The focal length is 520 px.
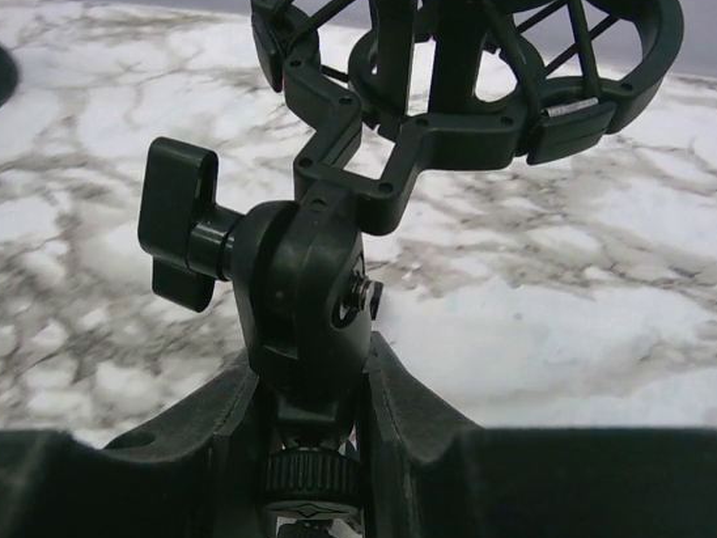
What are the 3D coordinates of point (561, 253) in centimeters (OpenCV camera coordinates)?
(12.3, -0.9, 31.4)

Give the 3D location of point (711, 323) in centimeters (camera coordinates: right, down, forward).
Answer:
(19.6, 3.1, 28.9)

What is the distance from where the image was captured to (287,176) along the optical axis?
0.344 meters

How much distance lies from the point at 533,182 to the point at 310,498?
303 millimetres

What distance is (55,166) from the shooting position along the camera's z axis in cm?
34.5

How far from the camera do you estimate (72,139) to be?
361mm

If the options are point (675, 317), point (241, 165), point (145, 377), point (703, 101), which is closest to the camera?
point (145, 377)

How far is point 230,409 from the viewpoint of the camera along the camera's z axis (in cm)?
8.8

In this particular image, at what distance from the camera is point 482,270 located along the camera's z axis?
0.306m

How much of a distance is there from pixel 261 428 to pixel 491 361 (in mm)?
196

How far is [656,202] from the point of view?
339mm

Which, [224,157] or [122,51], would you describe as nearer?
[224,157]

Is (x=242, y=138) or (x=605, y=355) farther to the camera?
(x=242, y=138)

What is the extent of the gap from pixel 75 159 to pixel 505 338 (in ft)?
1.008

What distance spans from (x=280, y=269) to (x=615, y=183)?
32.9 cm

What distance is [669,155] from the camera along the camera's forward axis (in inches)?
14.36

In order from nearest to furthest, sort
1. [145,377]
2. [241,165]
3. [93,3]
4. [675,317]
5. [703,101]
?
[145,377]
[675,317]
[241,165]
[703,101]
[93,3]

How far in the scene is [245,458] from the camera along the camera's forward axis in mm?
85

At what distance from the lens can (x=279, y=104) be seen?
1.271ft

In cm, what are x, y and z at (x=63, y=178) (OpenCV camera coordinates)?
(-19.9, -6.1, 33.9)

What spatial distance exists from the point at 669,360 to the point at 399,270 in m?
0.152

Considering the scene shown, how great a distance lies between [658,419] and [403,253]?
0.520 feet

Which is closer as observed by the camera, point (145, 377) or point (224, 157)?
point (145, 377)
